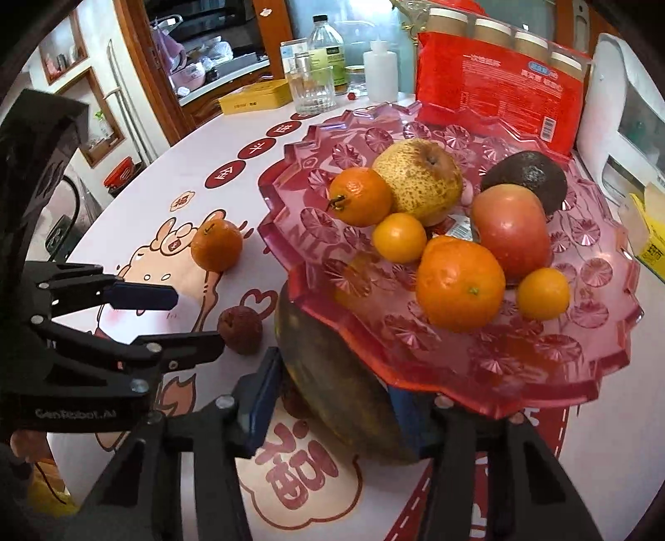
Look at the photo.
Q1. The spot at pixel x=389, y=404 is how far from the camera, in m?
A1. 0.095 meters.

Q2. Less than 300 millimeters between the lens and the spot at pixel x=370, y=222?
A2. yes

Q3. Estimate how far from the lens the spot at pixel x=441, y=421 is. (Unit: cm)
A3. That's 6.9 centimeters.

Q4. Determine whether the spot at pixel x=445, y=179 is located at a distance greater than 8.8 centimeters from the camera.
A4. yes

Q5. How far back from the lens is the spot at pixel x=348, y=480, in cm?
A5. I'd estimate 11.1 centimeters.

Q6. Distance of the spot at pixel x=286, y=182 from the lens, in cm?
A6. Looks like 14.3 centimeters.

